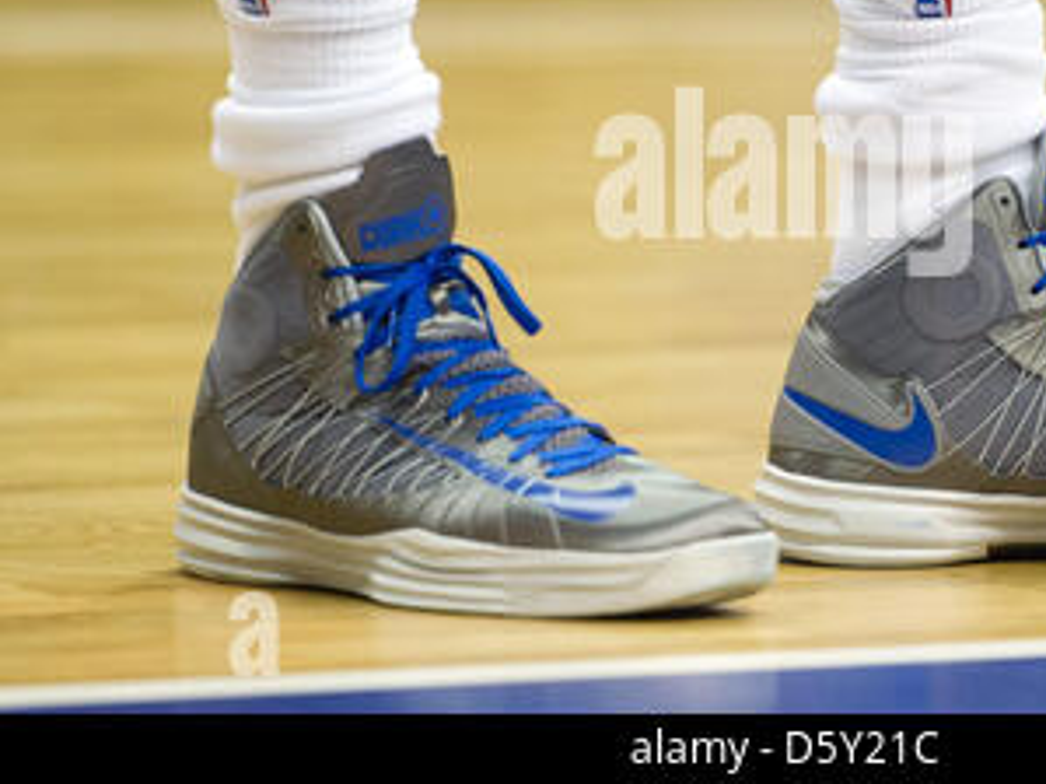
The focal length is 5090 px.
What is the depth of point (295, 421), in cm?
235.9
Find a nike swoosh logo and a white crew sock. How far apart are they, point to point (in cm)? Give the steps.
Nike swoosh logo: pixel (519, 484), depth ≈ 227.1 cm
White crew sock: pixel (928, 68), depth ≈ 238.1 cm
Difference across the image ≈ 26.5 cm
Depth difference = 238.1 - 227.1 = 11.0 cm
Distance = √(difference across the image² + depth difference²) = √(26.5² + 11.0²) = 28.7 cm
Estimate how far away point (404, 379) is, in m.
2.342
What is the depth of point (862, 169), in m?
2.403
